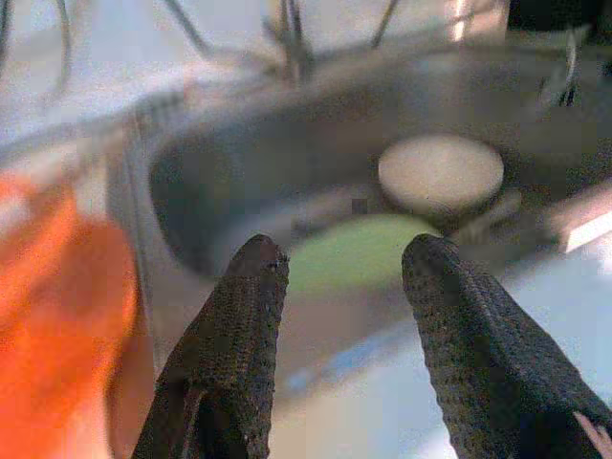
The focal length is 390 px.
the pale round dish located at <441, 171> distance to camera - 551 mm
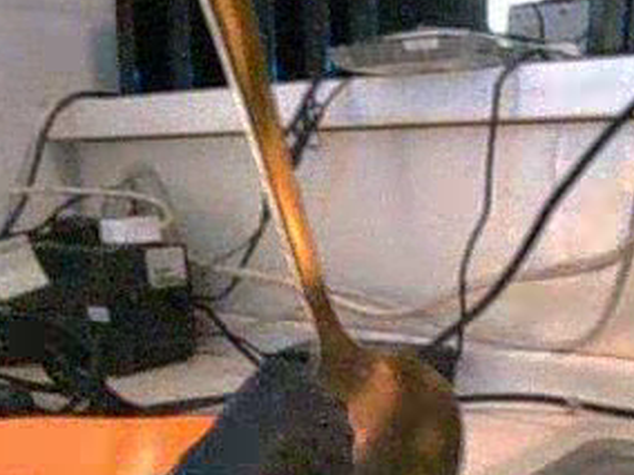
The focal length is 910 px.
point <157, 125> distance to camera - 899 mm
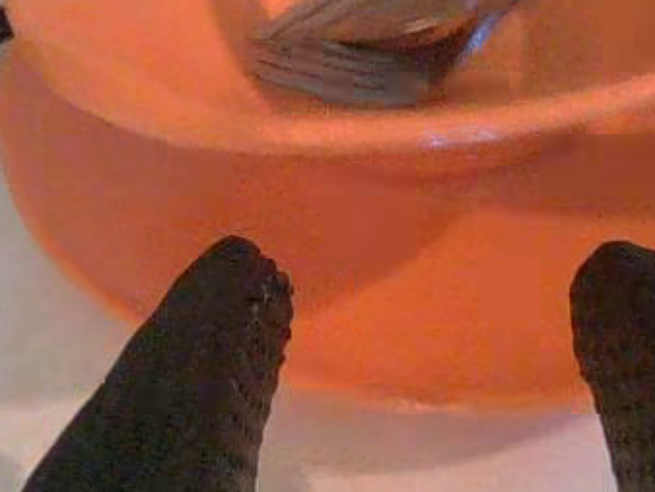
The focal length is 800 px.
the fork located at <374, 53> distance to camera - 202 mm
